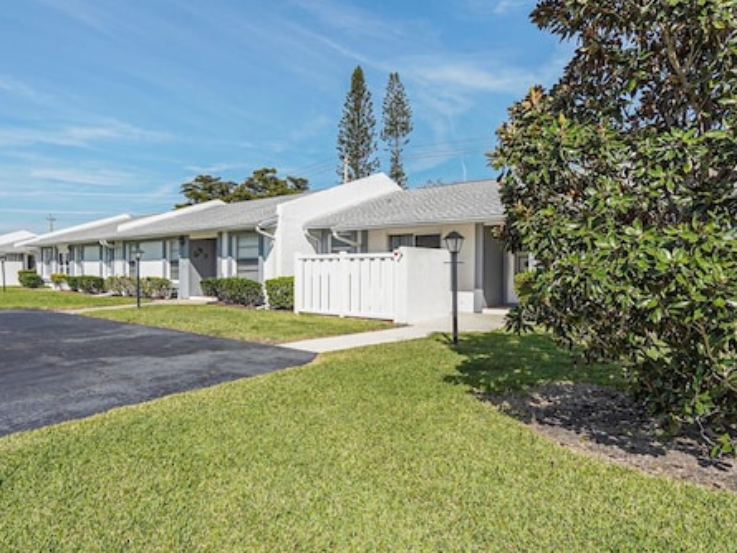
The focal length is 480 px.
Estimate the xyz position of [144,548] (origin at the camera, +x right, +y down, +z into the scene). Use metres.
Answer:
(-1.13, 1.38, 2.35)

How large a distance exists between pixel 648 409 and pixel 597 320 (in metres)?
1.18

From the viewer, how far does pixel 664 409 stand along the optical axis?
12.7 ft

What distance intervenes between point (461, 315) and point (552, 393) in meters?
7.61

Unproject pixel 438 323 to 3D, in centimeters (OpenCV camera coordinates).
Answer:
(159, 111, 1162)

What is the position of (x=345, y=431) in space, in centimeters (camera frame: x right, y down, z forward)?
(-21, 131, 411)

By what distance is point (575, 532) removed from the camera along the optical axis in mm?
2695

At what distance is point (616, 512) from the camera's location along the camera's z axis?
9.66ft

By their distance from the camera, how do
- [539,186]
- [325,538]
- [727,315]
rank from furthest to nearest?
1. [539,186]
2. [727,315]
3. [325,538]

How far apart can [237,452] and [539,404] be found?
10.3 ft

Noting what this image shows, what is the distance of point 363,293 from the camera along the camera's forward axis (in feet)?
40.7

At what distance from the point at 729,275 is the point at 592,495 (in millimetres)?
1541

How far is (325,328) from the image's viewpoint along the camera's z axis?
10.7 metres

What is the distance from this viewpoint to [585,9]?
153 inches

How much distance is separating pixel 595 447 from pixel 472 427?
0.93 meters

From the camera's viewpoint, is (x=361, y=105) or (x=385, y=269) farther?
(x=361, y=105)

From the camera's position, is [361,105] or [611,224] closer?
[611,224]

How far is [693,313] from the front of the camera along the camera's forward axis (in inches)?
120

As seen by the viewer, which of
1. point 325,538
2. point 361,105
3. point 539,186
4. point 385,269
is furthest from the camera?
point 361,105

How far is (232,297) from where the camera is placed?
635 inches

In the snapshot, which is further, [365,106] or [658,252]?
[365,106]

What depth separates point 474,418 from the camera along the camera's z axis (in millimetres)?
4572

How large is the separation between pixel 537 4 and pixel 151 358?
684cm
